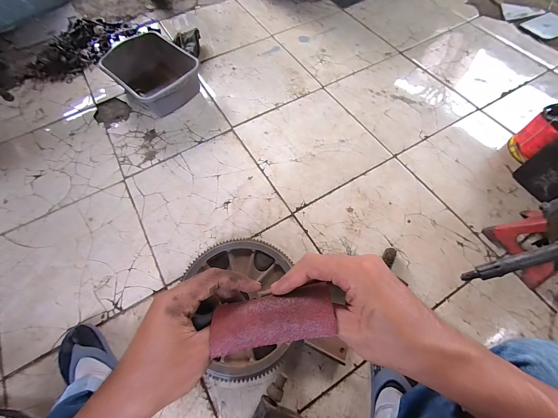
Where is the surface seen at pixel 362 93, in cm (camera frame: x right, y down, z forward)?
(32.2, -45.2, 101.6)

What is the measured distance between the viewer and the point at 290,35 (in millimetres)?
1167

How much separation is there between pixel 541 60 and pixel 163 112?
1.52 metres

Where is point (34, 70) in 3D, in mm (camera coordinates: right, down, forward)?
(-1034, -587, 1071)

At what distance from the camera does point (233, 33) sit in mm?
1189

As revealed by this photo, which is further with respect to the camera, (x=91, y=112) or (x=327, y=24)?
(x=327, y=24)

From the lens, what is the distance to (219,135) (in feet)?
3.07

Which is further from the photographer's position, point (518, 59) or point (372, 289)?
point (518, 59)

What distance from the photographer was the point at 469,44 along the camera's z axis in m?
1.12

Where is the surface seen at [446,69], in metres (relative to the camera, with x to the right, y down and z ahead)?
(0.672, -0.566, 1.062)

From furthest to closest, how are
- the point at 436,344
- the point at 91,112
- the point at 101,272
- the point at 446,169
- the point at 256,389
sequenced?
the point at 91,112, the point at 446,169, the point at 101,272, the point at 256,389, the point at 436,344

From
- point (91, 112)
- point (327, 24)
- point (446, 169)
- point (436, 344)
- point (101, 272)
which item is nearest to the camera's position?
point (436, 344)

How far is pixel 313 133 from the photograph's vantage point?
922mm

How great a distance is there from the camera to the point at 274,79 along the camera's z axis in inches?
41.20

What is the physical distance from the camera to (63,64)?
1063 mm

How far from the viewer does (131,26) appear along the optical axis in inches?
47.38

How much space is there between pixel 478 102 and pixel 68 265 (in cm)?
146.8

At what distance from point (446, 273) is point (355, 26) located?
112.7cm

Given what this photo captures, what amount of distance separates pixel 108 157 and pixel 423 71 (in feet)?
4.08

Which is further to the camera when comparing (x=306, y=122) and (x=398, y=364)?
(x=306, y=122)

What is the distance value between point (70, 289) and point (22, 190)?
0.42 metres

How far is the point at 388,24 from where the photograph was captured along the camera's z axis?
1197 millimetres

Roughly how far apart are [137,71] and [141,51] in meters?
0.08
